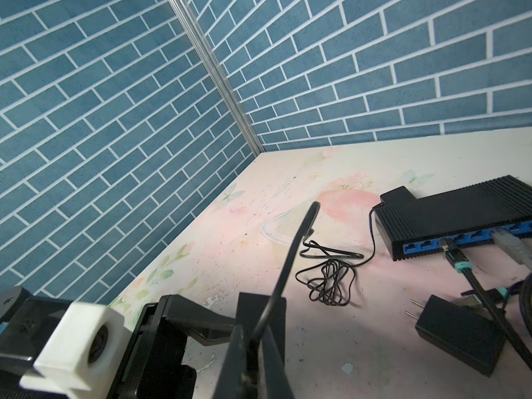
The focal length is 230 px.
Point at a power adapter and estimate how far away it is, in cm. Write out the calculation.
Location: (460, 331)
Edge pixels: (449, 353), (474, 312)
Size in the image = sqrt((474 - 449)^2 + (353 - 312)^2) = 48 px
Physical size ≈ 3.8 cm
Depth = focal length * physical size / size in the image = 230 * 3.8 / 48 = 18.2 cm
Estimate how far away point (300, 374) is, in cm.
24.9
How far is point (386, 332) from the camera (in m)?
0.235
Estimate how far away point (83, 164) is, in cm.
58.8
